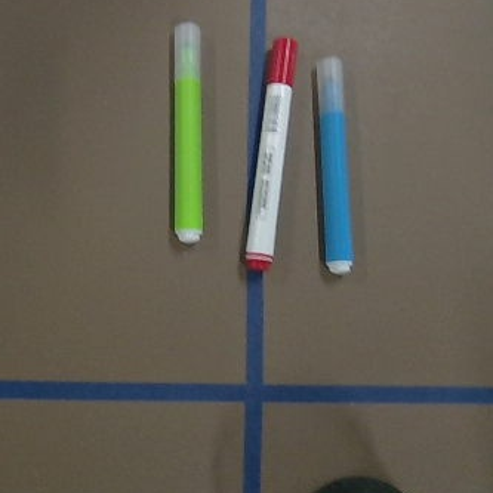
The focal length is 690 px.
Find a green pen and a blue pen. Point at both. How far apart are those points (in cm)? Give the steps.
Green pen: pixel (188, 116), depth ≈ 40.4 cm
Blue pen: pixel (336, 197), depth ≈ 40.7 cm
Difference in the image plane ≈ 10.0 cm
Depth difference = 40.7 - 40.4 = 0.3 cm
Straight-line distance = √(difference in the image plane² + depth difference²) = √(10.0² + 0.3²) = 10.0 cm
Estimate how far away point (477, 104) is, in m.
0.442
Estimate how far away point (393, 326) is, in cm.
40.9
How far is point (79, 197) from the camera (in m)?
0.397
